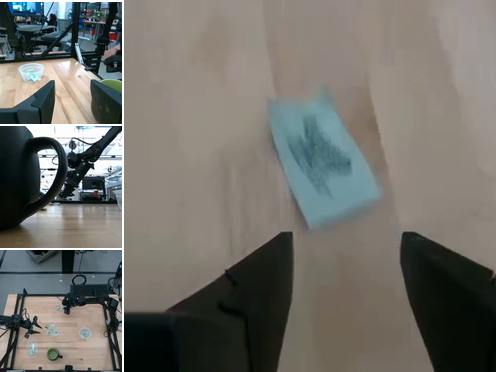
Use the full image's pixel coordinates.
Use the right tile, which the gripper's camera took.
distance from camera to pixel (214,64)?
It's 15.8 cm away.

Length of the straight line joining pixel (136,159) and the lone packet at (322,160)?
7.9 cm or so.

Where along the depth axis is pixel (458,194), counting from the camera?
Close to 15.6 cm.

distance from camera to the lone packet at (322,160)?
The depth is 14.8 cm.

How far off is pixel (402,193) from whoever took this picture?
Maybe 15.3 cm.

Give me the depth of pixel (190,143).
Around 14.6 cm.

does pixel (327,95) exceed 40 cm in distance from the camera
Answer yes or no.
no

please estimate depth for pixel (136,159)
About 14.1 cm from the camera.

